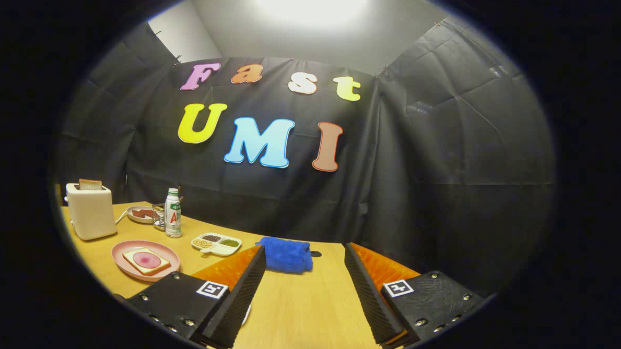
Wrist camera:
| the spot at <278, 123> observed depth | 62.1 centimetres |
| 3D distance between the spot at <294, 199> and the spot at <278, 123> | 33.4 centimetres |
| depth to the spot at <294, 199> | 61.8 centimetres |
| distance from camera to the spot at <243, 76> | 58.6 centimetres |
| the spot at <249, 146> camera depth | 60.6 centimetres |
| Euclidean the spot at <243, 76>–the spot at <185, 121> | 34.0 centimetres |
